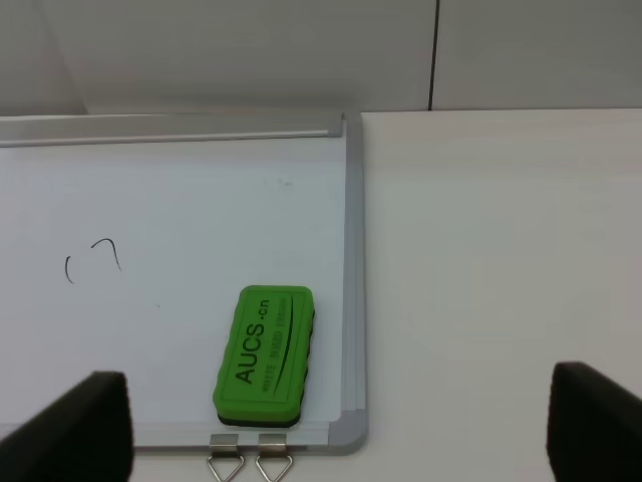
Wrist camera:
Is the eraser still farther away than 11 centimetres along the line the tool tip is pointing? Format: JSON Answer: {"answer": true}
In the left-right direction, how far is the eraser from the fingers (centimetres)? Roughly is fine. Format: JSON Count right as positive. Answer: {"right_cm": -3}
